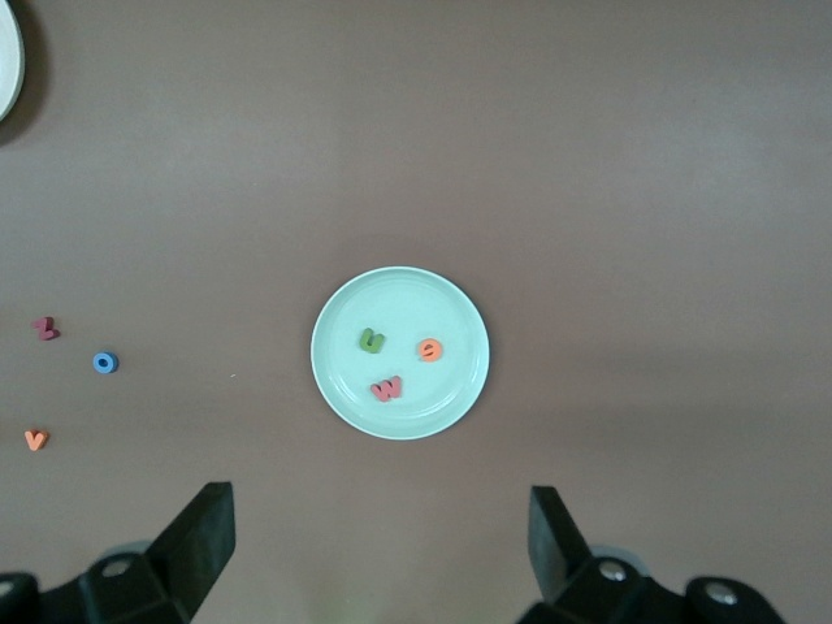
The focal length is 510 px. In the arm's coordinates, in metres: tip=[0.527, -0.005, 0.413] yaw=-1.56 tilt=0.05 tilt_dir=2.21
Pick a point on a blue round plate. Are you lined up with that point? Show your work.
Blue round plate: at (406, 304)
Where the gripper would land: (422, 313)
Gap right in the picture ≈ -0.017 m
Gap up in the picture ≈ 0.009 m
Picture right, in the arm's axes = (cos(yaw), sin(yaw)) = (cos(-1.56), sin(-1.56)) = (0.011, -1.000)
Picture up, in the arm's axes = (-sin(yaw), cos(yaw)) = (1.000, 0.011)
Move = gap right * picture right + gap up * picture up = -0.017 * (0.011, -1.000) + 0.009 * (1.000, 0.011) = (0.009, 0.017) m
Target = tip + move = (0.527, -0.005) + (0.009, 0.017) = (0.536, 0.012) m
Distance to move = sqrt(0.009^2 + 0.017^2) = 0.019 m
Lined up (within 0.02 m)? 0.019 < 0.02, so yes
